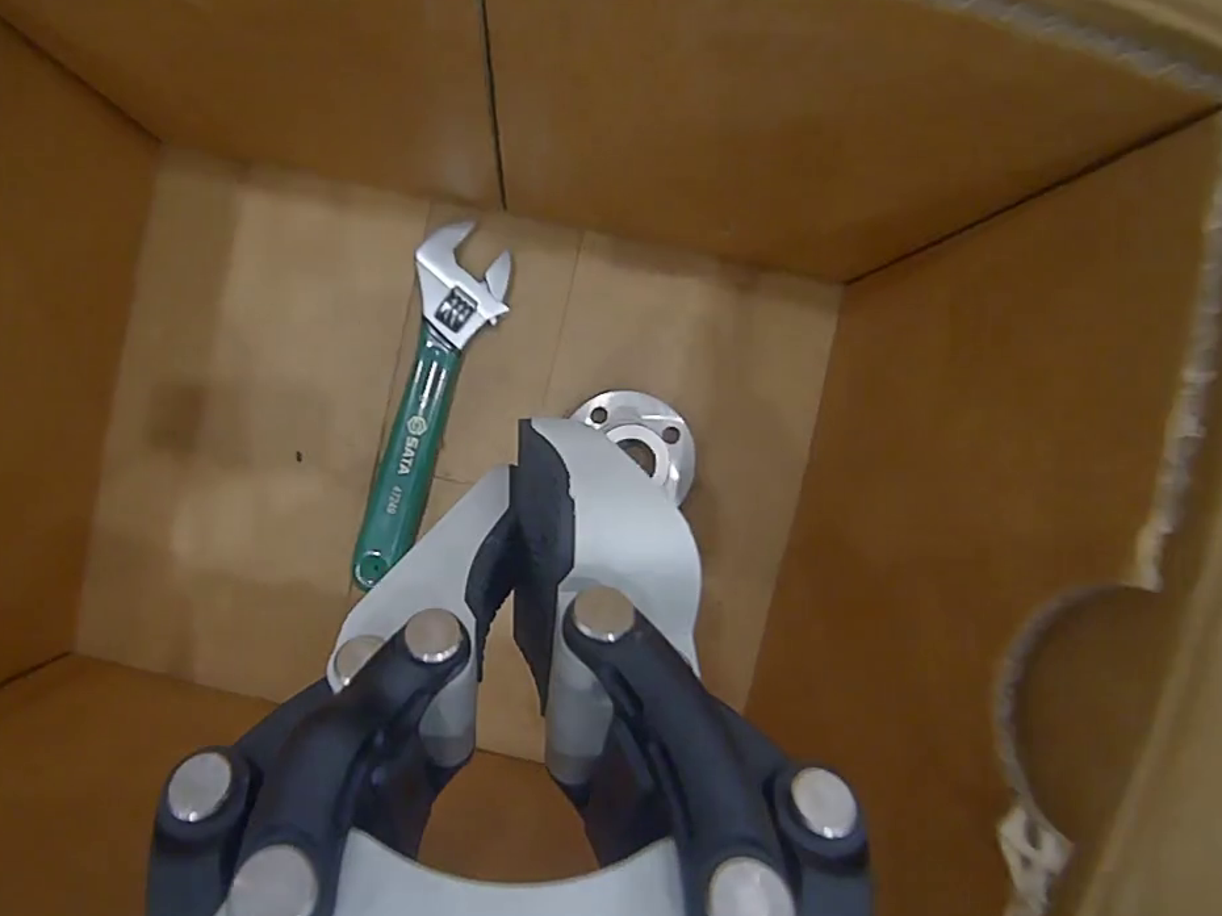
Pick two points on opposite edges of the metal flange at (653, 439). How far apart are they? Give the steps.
Real size ≈ 5.2 cm
Opposite edges: (599, 393), (694, 474)
Size in pixels = √((694 - 599)² + (474 - 393)²) = 125 px
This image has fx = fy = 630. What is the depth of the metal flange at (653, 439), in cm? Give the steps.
Depth = focal length · real size / size in pixels = 630 · 5.2 / 125 = 26.2 cm
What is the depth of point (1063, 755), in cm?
11.9
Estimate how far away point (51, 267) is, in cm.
22.4
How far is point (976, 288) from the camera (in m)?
0.17
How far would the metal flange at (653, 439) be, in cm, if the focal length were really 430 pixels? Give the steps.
Depth = focal length · real size / size in pixels = 430 · 5.2 / 125 = 17.9 cm
